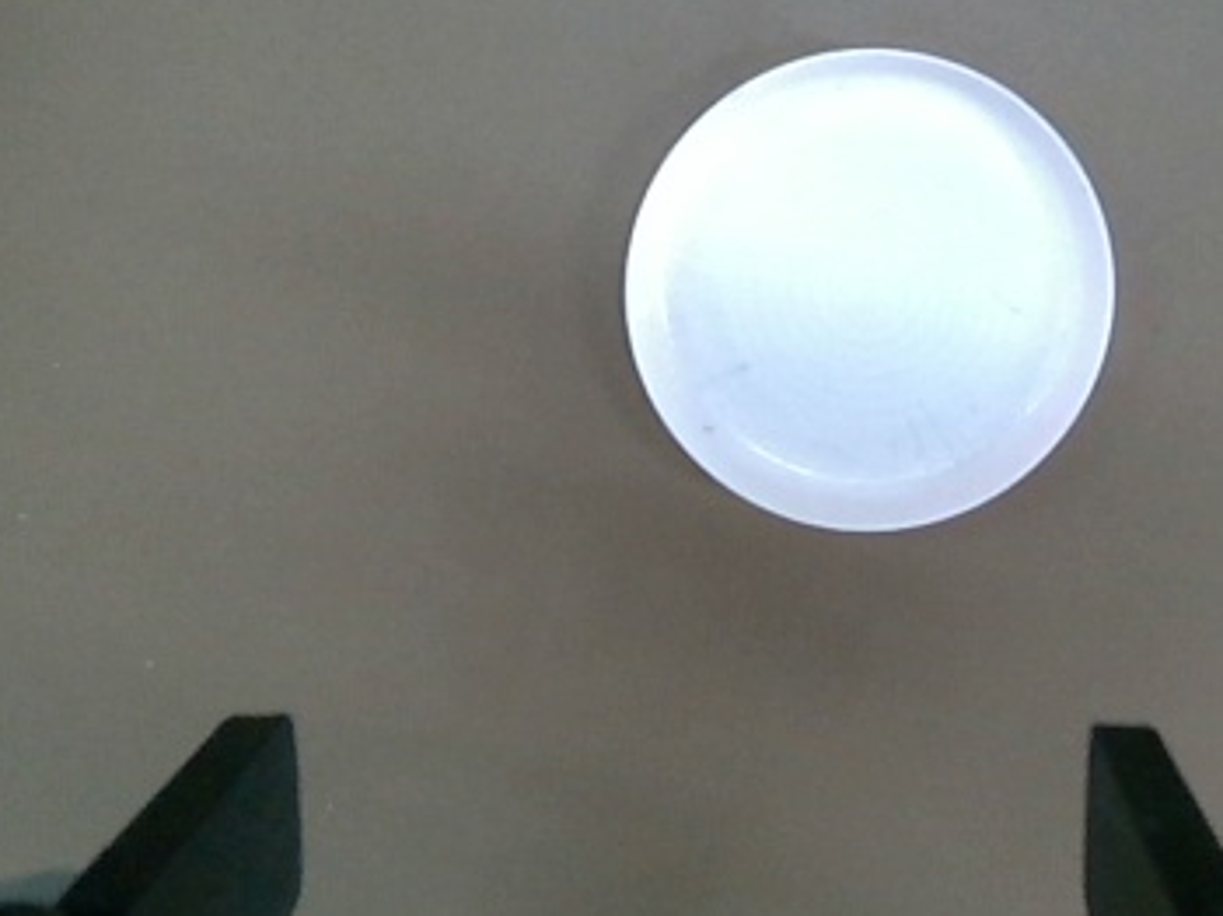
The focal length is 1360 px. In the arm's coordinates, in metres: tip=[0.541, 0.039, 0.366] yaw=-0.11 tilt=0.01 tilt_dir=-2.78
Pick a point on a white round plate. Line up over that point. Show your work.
White round plate: at (868, 277)
Spot straight below the gripper: (765, 305)
Offset right in the image ≈ 0.040 m
Offset up in the image ≈ 0.010 m
Image right, in the arm's axes = (cos(yaw), sin(yaw)) = (cos(-0.11), sin(-0.11)) = (0.994, -0.110)
Image up, in the arm's axes = (-sin(yaw), cos(yaw)) = (0.110, 0.994)
Move = offset right * image right + offset up * image up = 0.040 * (0.994, -0.110) + 0.010 * (0.110, 0.994) = (0.041, 0.006) m
Target = tip + move = (0.541, 0.039) + (0.041, 0.006) = (0.582, 0.045) m
Length of the move = sqrt(0.041^2 + 0.006^2) = 0.041 m
Lined up to begin with (within 0.02 m)? 0.041 >= 0.02, so no
